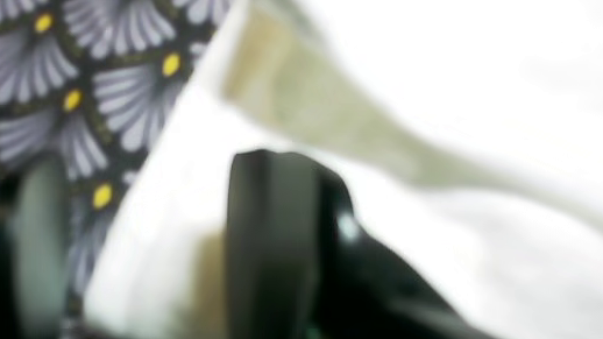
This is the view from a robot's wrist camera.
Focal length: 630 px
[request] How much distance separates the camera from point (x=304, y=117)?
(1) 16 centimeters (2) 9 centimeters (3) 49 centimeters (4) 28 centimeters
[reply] 1
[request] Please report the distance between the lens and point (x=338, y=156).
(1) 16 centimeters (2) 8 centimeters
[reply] 1
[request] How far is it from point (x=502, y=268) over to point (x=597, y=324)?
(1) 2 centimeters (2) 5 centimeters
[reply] 1
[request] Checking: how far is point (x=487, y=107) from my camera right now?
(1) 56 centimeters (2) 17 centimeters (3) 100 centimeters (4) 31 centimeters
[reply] 2
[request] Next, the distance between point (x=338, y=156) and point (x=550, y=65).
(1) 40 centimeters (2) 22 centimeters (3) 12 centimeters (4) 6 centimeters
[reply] 4
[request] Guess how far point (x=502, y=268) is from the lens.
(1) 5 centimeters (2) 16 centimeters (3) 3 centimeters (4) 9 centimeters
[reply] 2
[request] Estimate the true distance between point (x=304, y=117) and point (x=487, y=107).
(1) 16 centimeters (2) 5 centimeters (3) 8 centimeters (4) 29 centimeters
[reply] 2
